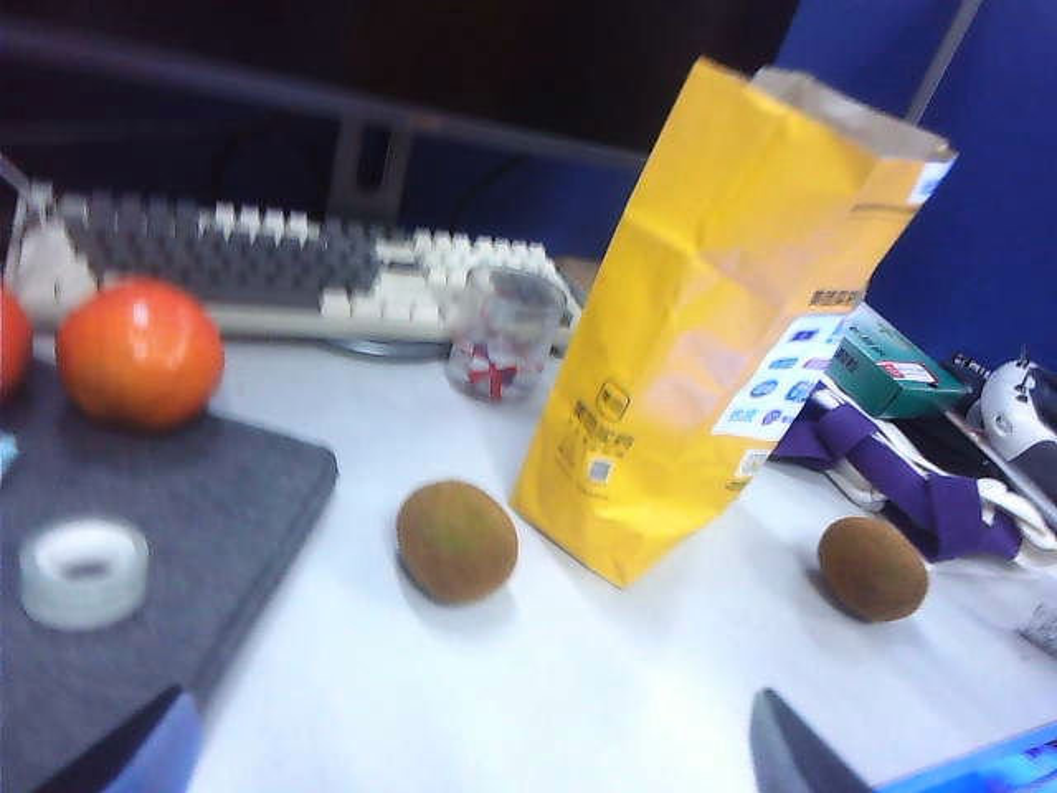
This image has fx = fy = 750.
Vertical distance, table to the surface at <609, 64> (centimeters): 24.6
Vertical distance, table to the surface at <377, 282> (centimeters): 4.2
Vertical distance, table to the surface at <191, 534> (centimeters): 2.4
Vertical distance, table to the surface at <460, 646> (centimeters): 0.0
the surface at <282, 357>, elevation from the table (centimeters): 0.0
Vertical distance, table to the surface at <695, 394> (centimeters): 13.6
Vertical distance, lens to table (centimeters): 30.1
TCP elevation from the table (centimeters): 22.1
